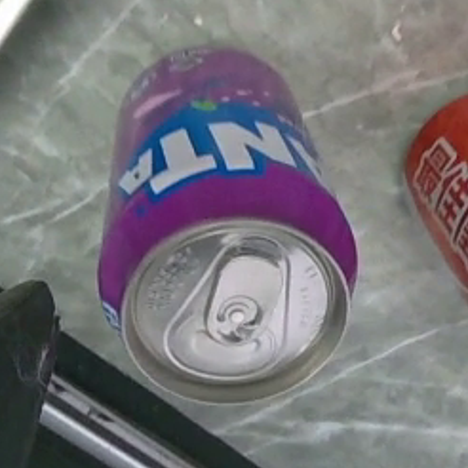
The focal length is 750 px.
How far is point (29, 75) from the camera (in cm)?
25.5
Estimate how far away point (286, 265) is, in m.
0.174
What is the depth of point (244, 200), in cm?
17.0
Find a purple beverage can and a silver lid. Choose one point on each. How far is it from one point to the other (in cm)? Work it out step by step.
Purple beverage can: at (229, 255), depth ~ 16.9 cm
Silver lid: at (236, 309), depth ~ 17.7 cm
Difference in the image plane ~ 1.3 cm
Depth difference = 17.7 - 16.9 = 0.8 cm
Straight-line distance = sqrt(difference in the image plane**2 + depth difference**2) = sqrt(1.3**2 + 0.8**2) = 1.5 cm
